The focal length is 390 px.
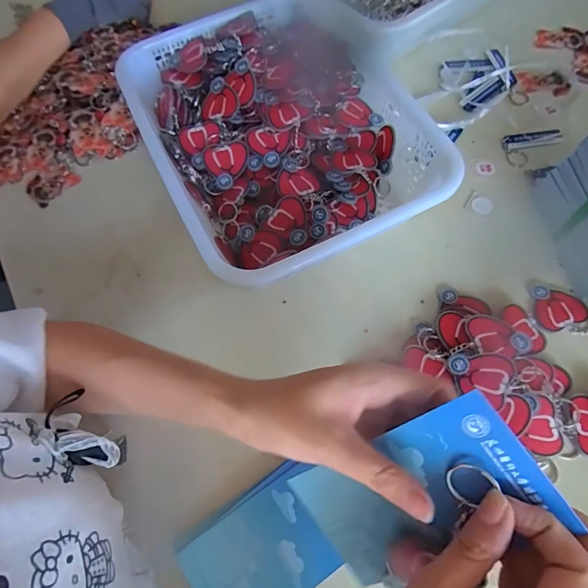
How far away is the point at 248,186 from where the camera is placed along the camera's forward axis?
0.448 m

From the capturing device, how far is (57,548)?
20.5 centimetres

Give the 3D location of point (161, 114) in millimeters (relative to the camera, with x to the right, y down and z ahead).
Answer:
(-158, -213, 469)

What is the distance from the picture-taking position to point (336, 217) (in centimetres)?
43.0

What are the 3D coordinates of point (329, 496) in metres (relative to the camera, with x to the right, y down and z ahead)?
(0.022, 0.126, 0.240)

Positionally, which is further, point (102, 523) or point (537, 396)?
point (537, 396)

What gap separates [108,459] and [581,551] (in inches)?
10.19

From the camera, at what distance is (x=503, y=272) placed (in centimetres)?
42.0

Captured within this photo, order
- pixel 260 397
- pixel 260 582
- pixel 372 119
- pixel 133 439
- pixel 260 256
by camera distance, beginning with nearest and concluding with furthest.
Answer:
1. pixel 260 397
2. pixel 260 582
3. pixel 133 439
4. pixel 260 256
5. pixel 372 119

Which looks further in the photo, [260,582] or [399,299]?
[399,299]

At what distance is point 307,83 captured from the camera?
17.39 inches

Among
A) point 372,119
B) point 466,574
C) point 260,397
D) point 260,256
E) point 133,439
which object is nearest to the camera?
point 466,574

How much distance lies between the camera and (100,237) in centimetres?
46.3

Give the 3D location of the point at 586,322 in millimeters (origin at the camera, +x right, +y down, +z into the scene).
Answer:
(289, 29, 396)

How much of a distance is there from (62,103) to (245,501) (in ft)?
1.752

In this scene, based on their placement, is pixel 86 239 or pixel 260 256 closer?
pixel 260 256

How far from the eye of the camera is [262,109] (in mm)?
452

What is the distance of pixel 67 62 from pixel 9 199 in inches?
8.24

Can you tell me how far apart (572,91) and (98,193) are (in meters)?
0.623

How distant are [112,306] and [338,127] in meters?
0.322

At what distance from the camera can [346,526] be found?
0.239m

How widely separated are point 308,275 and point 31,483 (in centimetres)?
29.3

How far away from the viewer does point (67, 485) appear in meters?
0.232
